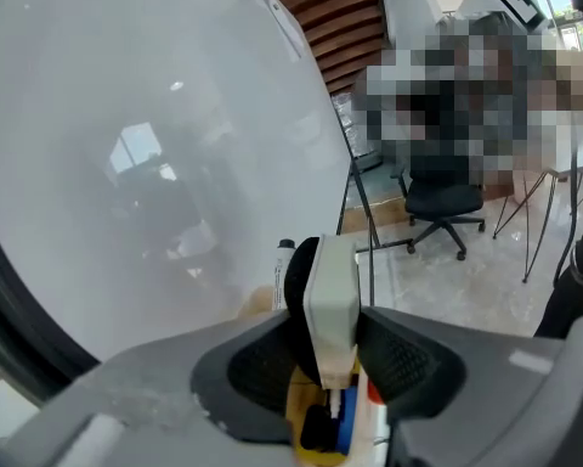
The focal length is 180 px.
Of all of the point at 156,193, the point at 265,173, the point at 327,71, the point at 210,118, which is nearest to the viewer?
the point at 156,193

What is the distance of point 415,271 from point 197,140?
1475 mm

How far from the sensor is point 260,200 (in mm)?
246

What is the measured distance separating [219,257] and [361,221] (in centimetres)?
195.4

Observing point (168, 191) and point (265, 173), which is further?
point (265, 173)

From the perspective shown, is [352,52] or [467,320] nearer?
[467,320]

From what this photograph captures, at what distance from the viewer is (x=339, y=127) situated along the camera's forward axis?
938 millimetres

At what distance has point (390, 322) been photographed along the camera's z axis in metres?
0.07

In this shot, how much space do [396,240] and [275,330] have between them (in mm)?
1771

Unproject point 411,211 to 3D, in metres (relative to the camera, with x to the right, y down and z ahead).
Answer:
(0.875, -0.154, 1.164)

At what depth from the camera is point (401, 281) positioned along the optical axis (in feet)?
3.87

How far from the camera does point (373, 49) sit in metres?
1.70

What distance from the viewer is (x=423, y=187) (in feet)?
3.87

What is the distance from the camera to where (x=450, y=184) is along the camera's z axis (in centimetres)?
102.0

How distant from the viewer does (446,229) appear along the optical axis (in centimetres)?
114.9

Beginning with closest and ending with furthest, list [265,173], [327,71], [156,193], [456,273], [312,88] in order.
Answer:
1. [156,193]
2. [265,173]
3. [312,88]
4. [456,273]
5. [327,71]

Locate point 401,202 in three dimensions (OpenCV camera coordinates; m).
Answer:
(1.152, -0.314, 1.693)

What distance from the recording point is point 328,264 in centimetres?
9.5

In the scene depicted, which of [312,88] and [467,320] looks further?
[467,320]

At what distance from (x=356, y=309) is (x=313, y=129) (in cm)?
55.3

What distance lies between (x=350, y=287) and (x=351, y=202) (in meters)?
2.11

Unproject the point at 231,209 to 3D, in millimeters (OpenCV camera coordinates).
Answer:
(-66, -25, 198)

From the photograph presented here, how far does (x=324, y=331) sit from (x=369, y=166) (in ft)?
9.41
